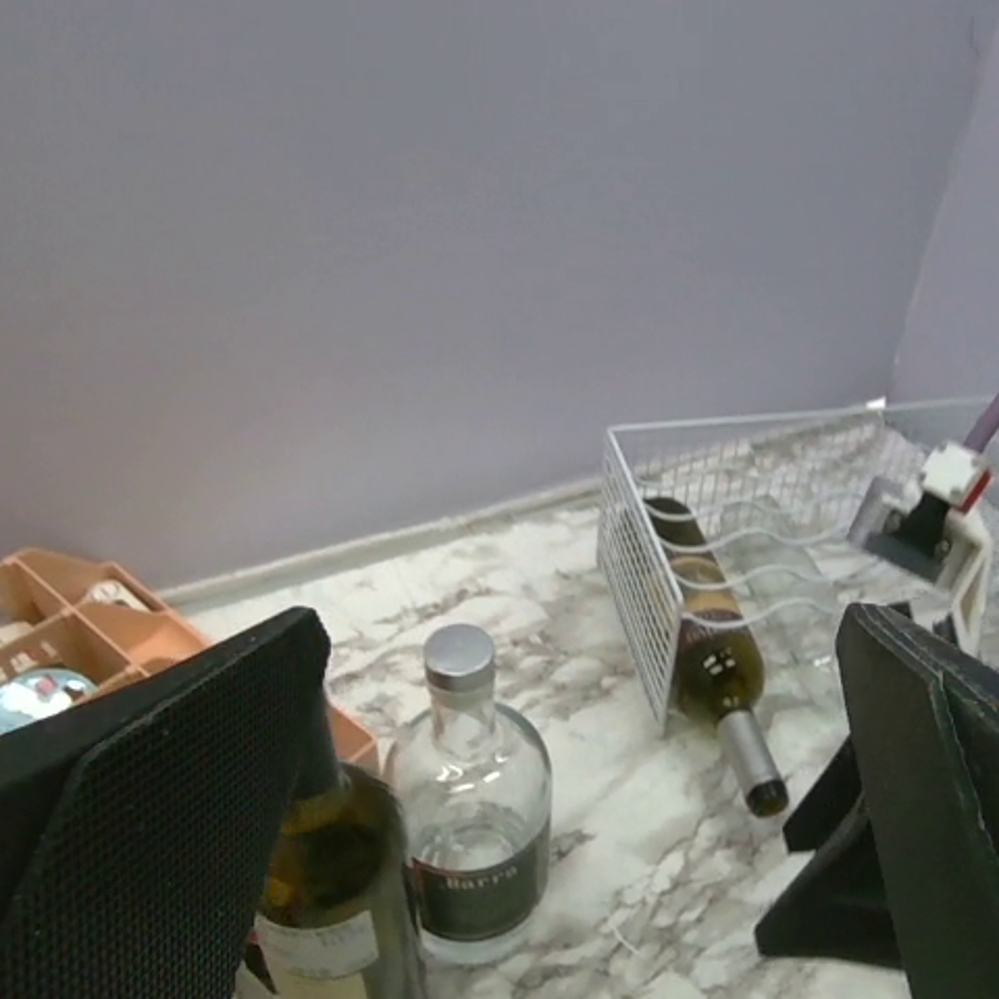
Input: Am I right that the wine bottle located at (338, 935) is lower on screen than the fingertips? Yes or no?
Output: yes
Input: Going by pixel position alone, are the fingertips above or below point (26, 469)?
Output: below
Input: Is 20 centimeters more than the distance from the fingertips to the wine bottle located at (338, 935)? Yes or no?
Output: no
